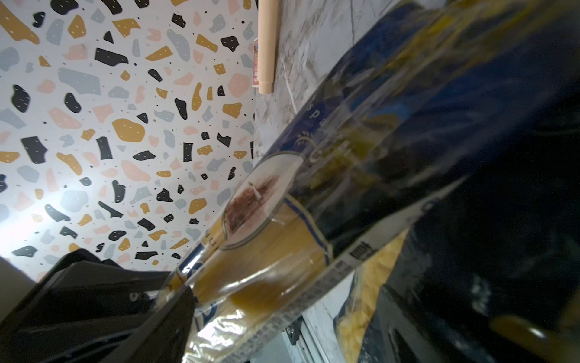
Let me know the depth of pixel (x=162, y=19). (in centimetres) Estimated at 46 centimetres.
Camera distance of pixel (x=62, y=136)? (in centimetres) 46 centimetres or so.
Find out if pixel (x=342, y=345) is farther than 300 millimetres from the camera Nope
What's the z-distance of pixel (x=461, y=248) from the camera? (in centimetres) That's 7 centimetres.
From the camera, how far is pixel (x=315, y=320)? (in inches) That's 12 inches.
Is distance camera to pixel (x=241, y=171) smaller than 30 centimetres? Nope
